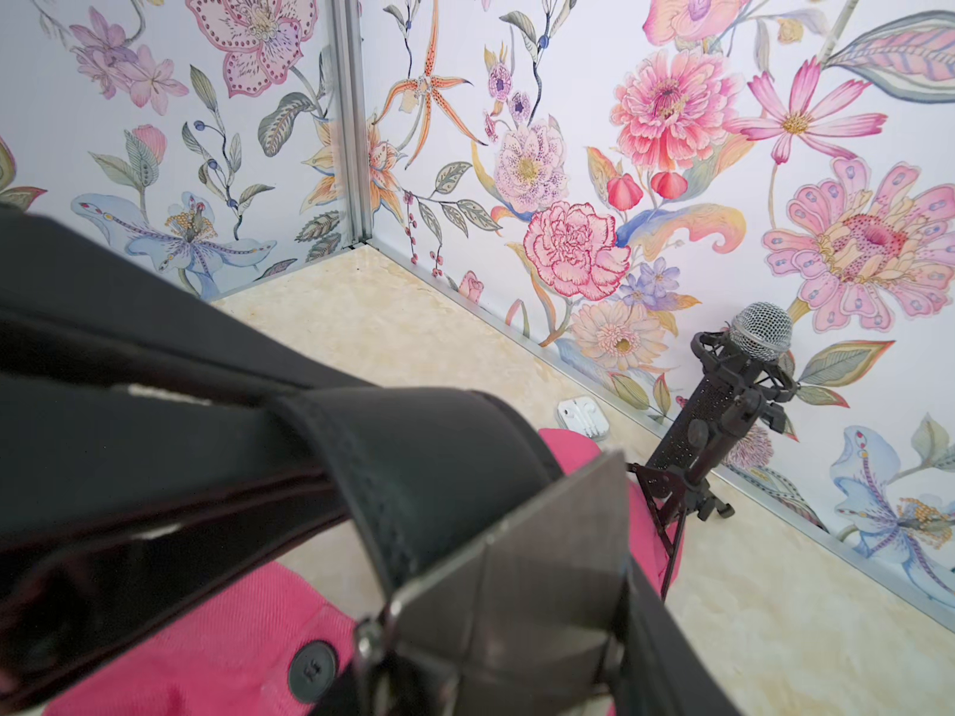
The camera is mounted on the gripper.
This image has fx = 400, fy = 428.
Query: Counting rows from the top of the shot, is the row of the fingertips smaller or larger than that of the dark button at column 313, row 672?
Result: The row number is smaller for the fingertips.
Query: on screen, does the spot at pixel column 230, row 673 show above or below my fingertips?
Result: The spot at pixel column 230, row 673 appears below the fingertips in the image.
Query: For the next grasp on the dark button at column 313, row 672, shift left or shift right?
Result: Confirmed: left.
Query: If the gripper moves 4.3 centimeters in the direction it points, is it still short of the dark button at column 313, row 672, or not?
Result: Yes.
